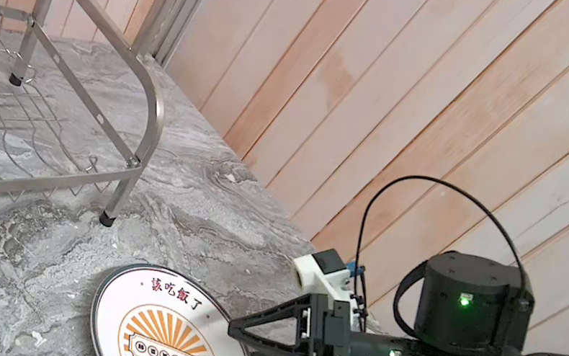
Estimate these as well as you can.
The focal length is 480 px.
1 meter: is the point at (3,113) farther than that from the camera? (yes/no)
no
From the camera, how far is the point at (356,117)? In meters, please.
0.860 meters
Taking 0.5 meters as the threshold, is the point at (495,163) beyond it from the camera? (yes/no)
yes
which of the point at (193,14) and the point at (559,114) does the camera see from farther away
the point at (193,14)
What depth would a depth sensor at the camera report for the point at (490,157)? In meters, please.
0.792 meters
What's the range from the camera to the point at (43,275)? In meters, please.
0.399 meters
